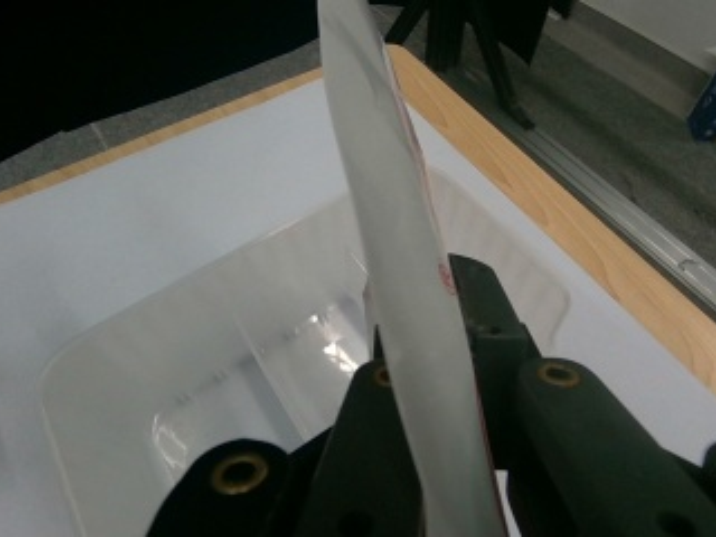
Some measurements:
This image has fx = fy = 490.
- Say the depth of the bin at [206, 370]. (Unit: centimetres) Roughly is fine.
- Maybe 31 centimetres.
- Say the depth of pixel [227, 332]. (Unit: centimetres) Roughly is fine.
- Maybe 30 centimetres.
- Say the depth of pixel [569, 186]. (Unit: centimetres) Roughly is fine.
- Maybe 121 centimetres.
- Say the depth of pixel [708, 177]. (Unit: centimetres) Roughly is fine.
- Maybe 121 centimetres.
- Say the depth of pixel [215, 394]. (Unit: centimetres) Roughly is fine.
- Maybe 32 centimetres.
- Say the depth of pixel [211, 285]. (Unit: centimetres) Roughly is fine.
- Maybe 27 centimetres.
